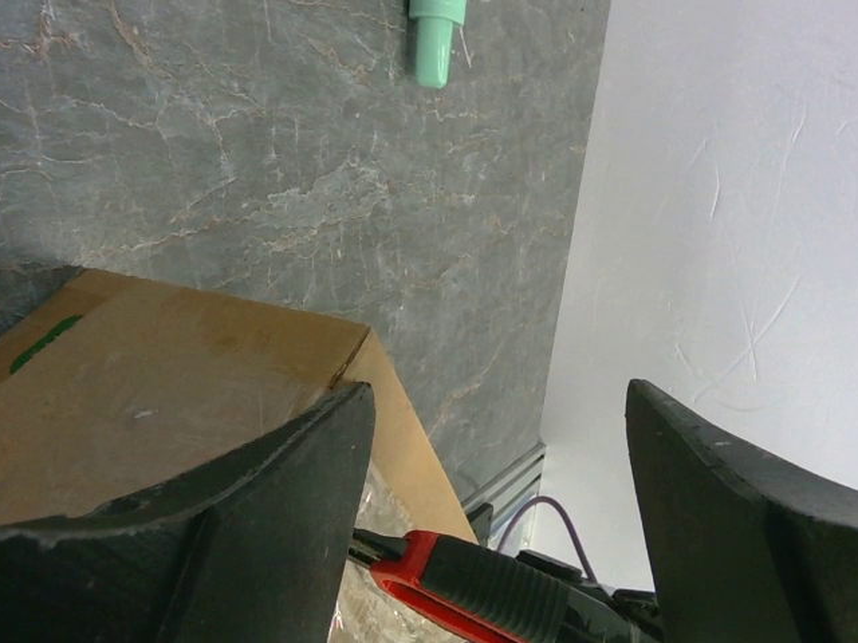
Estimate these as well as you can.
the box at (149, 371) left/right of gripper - left
